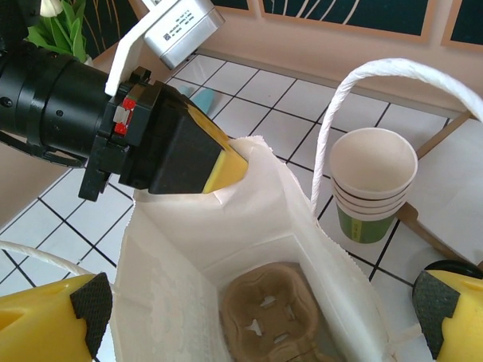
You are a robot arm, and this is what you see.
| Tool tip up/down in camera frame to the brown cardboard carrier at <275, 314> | down |
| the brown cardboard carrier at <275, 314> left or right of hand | right |
